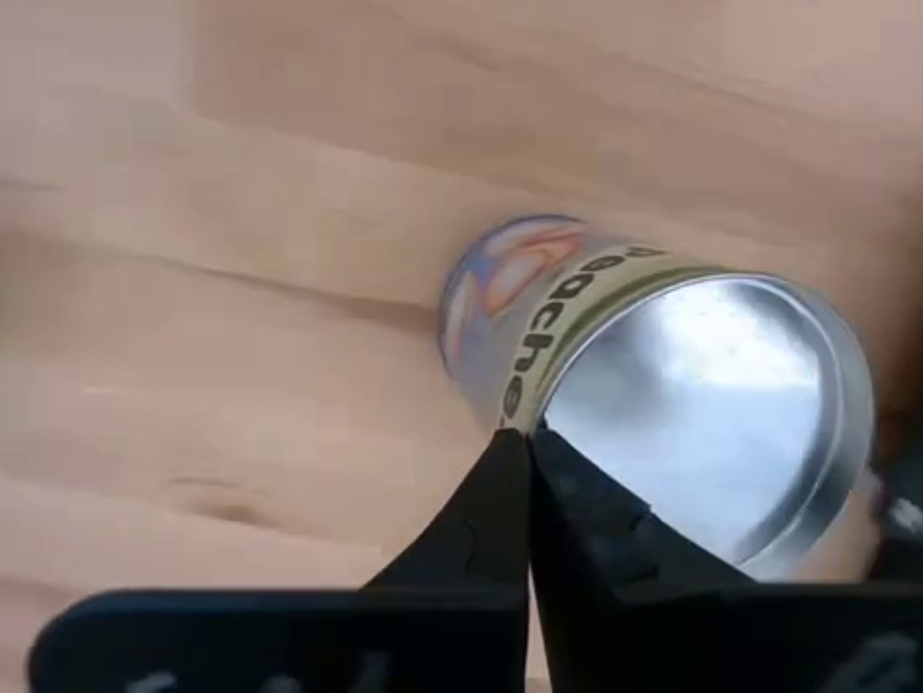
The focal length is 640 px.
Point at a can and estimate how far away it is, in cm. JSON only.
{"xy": [683, 362], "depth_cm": 13.2}
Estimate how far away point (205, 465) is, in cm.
23.0
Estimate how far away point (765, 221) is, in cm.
21.1
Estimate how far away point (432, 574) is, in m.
0.060
